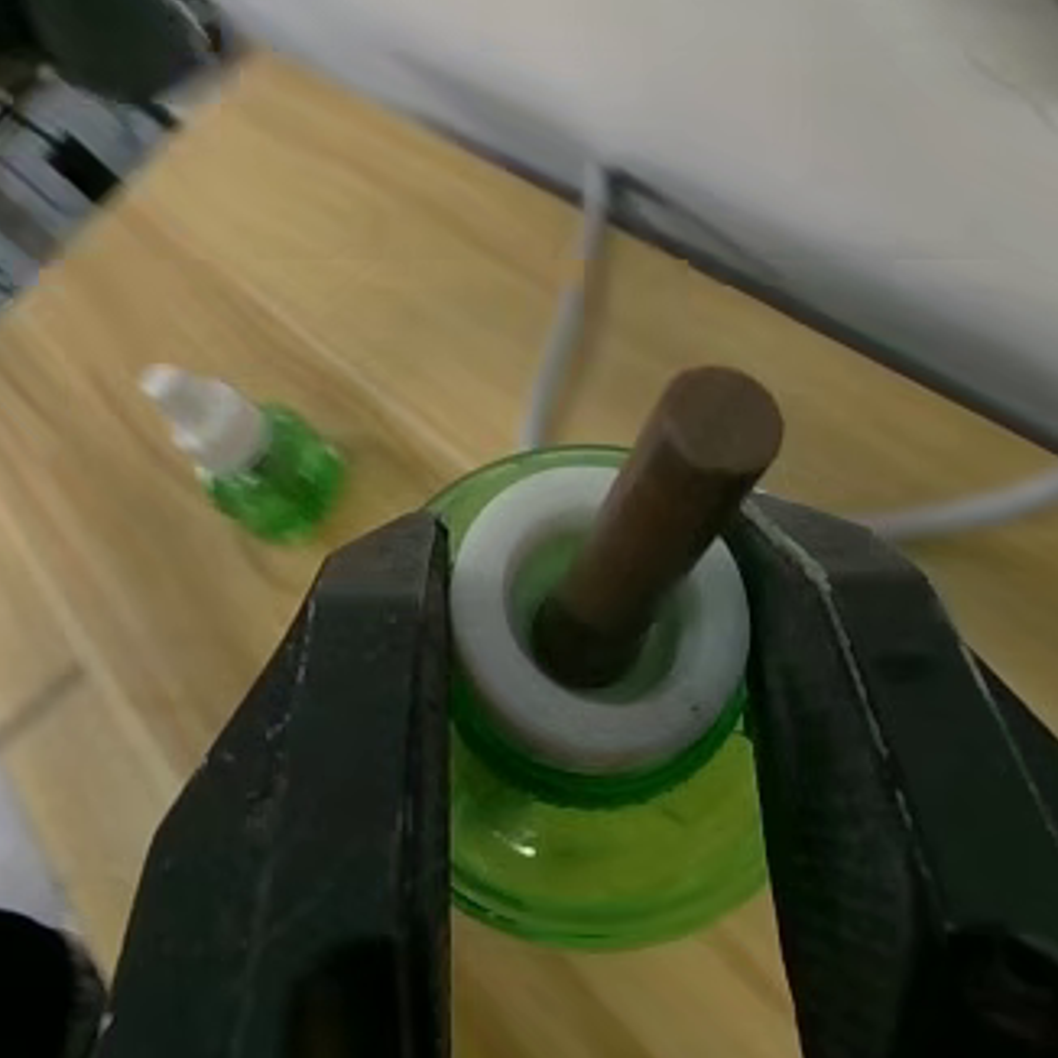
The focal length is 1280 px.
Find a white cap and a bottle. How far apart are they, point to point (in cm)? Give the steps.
White cap: at (215, 423), depth ≈ 42.3 cm
Bottle: at (267, 465), depth ≈ 43.8 cm
Offset across the image ≈ 2.1 cm
Depth offset = 43.8 − 42.3 = 1.5 cm
Straight-line distance = √(offset across the image² + depth offset²) = √(2.1² + 1.5²) = 2.6 cm
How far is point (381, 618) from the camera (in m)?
0.080
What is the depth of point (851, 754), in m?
0.071
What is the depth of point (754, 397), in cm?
7.1
